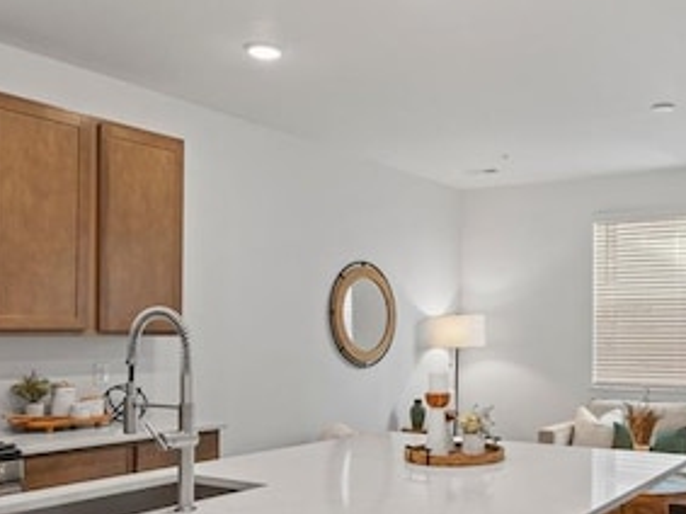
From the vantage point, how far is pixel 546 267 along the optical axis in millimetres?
7021

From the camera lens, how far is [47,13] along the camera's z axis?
150 inches

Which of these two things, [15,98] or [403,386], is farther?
[403,386]

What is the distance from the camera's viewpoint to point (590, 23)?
3.44 meters

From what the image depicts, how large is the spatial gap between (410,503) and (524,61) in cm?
254

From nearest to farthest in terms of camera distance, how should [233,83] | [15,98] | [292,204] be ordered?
[15,98] → [233,83] → [292,204]

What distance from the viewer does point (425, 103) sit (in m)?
4.83

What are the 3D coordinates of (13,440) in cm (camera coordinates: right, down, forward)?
(-138, 80, 378)

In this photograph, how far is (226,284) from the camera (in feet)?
17.2

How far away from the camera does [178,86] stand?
15.8 ft

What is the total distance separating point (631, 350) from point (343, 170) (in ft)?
9.02

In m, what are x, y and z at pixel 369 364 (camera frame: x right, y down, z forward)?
(0.22, 0.83, 6.24)

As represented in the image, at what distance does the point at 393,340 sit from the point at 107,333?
9.24ft

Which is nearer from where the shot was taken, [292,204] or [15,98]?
[15,98]

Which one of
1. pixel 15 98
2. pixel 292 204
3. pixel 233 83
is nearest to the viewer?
pixel 15 98

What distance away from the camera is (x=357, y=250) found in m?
6.28

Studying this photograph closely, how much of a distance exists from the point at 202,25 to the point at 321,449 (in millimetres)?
1931

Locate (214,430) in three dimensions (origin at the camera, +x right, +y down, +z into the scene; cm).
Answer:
(-65, 92, 445)

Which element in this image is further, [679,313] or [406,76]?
[679,313]

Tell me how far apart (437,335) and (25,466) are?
3932mm

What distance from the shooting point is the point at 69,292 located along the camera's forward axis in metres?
4.09

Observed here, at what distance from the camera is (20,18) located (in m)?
3.90

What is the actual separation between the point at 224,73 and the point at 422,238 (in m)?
2.91
